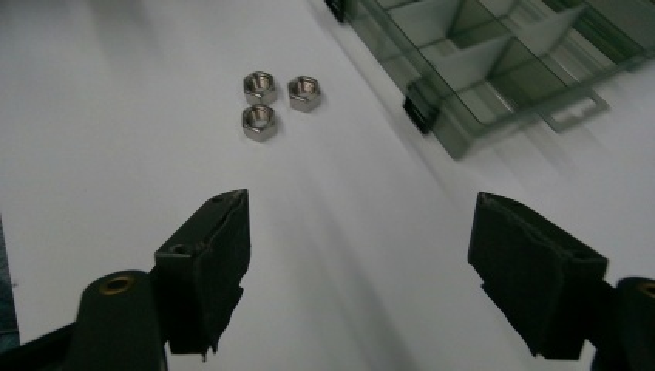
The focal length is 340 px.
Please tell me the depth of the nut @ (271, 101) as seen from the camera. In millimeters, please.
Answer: 230
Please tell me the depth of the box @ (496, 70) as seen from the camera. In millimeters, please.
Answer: 230
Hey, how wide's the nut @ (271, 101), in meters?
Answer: 0.022
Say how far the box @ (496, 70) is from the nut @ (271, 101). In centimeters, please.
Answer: 15.7
